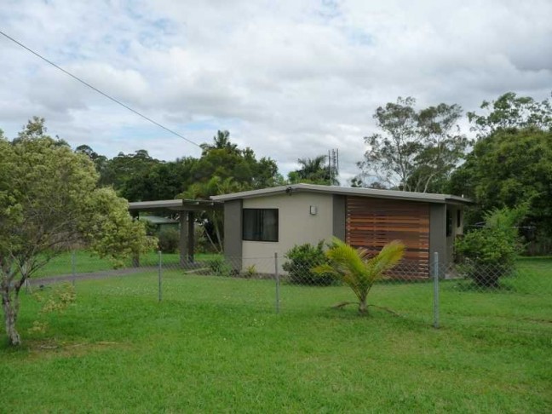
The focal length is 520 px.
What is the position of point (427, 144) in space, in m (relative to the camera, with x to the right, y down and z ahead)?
(10.57, -4.38, 36.31)

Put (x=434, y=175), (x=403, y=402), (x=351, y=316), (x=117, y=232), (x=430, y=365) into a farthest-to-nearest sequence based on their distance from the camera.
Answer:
1. (x=434, y=175)
2. (x=351, y=316)
3. (x=117, y=232)
4. (x=430, y=365)
5. (x=403, y=402)

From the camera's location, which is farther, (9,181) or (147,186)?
(147,186)

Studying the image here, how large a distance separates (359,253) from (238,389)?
190 inches

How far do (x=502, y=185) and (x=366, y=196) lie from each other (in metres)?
8.77

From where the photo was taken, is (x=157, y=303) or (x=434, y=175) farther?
(x=434, y=175)

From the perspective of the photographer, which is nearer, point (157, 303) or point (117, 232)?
point (117, 232)

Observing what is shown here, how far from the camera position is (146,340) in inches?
285

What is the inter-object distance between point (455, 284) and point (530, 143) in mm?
11429

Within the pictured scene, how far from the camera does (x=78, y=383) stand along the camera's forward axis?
5410 mm

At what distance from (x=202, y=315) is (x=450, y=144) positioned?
102 feet

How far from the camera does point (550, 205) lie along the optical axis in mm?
20047

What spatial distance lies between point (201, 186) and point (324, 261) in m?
13.8

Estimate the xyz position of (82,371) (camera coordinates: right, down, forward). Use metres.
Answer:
(-2.18, 1.85, 5.84)

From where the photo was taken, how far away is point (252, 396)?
4.91 m

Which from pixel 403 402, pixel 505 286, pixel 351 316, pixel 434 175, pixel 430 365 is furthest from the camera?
pixel 434 175

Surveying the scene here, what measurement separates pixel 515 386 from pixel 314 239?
35.8 ft

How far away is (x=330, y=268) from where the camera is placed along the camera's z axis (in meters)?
8.88

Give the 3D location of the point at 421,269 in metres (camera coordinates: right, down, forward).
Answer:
(4.04, 1.74, 14.43)

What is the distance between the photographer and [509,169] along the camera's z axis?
69.6 ft

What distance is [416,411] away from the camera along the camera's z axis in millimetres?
4523

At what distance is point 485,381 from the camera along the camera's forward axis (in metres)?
5.32

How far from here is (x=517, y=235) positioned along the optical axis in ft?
42.8
